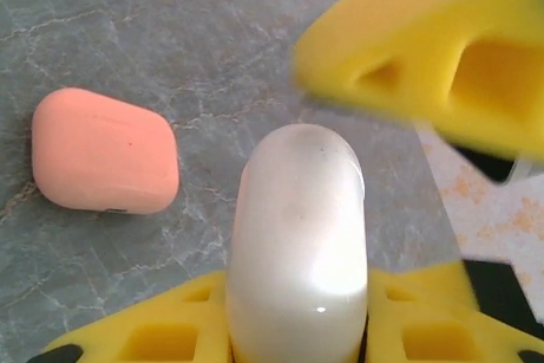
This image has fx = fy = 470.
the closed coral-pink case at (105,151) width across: 2.3 inches.
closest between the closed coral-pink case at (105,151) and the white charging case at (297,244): The white charging case.
